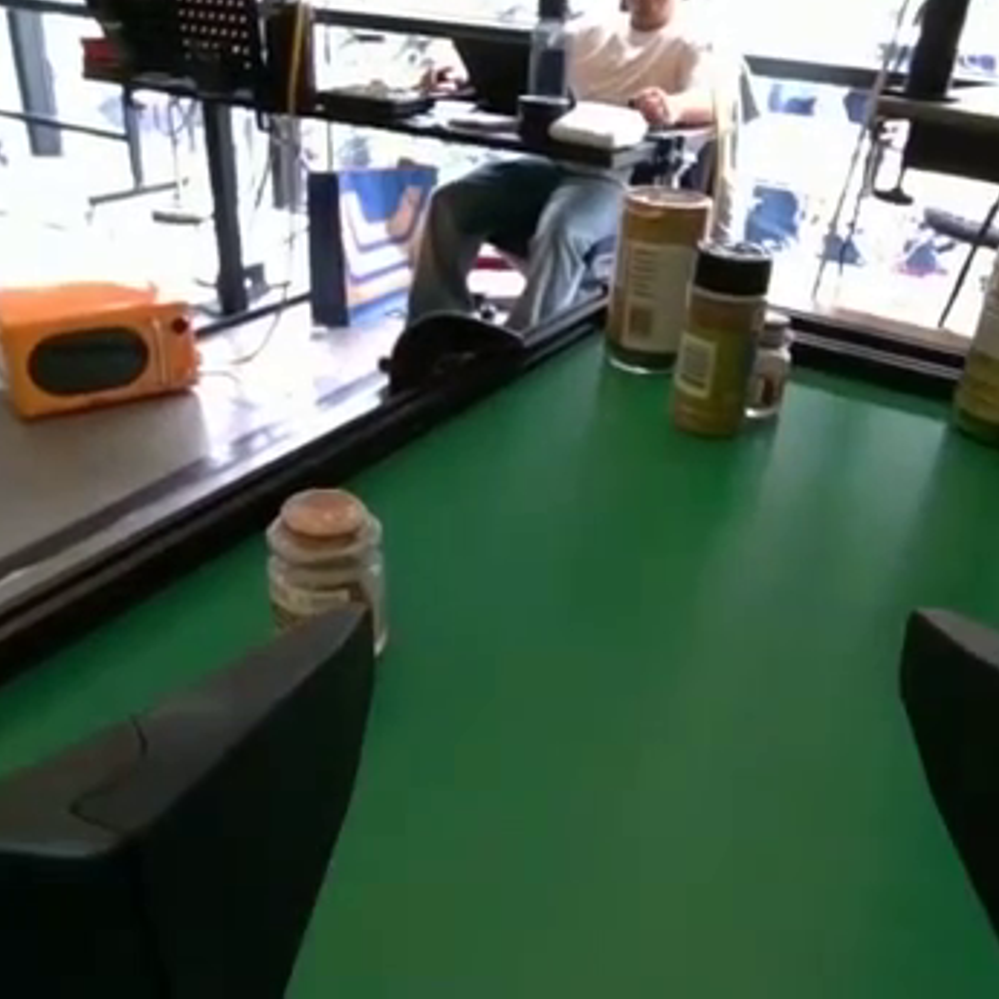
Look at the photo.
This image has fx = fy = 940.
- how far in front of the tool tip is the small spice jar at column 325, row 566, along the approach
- 19.5 cm
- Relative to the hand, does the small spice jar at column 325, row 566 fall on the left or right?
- left
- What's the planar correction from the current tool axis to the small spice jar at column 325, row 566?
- left: 9.0 cm, down: 7.9 cm
